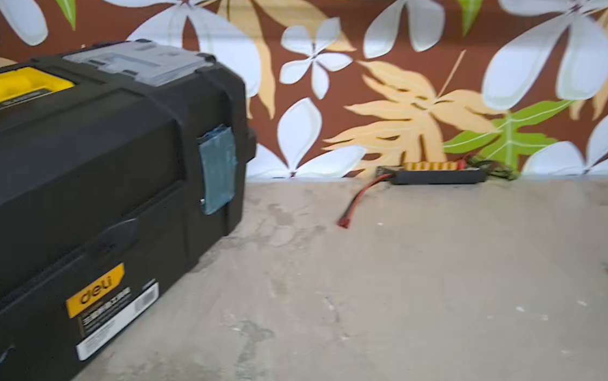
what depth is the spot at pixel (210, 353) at 30.1 cm.
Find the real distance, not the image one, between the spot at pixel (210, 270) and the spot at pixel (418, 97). 38.2 cm.
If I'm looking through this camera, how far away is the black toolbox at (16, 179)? 18.1 cm.
